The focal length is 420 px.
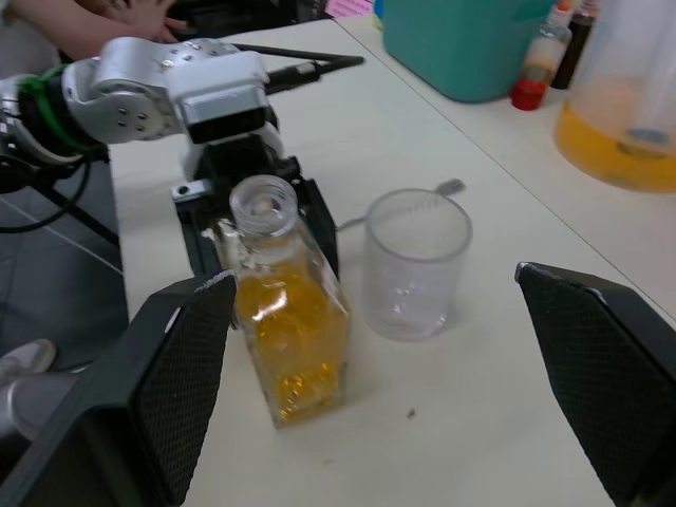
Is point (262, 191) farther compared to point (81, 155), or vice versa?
point (81, 155)

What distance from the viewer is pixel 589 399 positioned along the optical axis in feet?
0.245

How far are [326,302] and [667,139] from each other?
40.3 cm

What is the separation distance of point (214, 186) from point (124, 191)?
0.800 ft

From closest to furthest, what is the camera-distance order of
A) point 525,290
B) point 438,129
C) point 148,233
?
point 525,290, point 148,233, point 438,129

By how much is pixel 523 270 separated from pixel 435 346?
0.222m

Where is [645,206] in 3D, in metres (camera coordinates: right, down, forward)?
(0.319, -0.043, 0.421)

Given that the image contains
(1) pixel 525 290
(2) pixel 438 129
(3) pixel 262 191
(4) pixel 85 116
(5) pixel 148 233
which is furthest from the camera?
(2) pixel 438 129

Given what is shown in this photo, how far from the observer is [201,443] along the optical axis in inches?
3.10

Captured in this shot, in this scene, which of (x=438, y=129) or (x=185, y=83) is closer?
(x=185, y=83)

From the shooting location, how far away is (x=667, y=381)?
0.058 m

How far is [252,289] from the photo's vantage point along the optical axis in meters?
0.197

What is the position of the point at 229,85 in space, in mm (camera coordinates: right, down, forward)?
(-53, -80, 202)

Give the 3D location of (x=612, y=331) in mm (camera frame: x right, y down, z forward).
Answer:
(46, 14, 68)

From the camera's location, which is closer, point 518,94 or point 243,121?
point 243,121

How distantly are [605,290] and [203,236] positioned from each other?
202 millimetres

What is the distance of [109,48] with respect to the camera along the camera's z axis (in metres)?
0.275

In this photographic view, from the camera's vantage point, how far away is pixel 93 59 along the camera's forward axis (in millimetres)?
286

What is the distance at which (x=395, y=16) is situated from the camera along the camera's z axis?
0.593m

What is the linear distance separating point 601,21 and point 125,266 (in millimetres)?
517

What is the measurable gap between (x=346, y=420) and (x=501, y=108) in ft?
1.503

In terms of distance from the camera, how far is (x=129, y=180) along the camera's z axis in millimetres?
434

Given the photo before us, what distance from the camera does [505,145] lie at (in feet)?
1.603
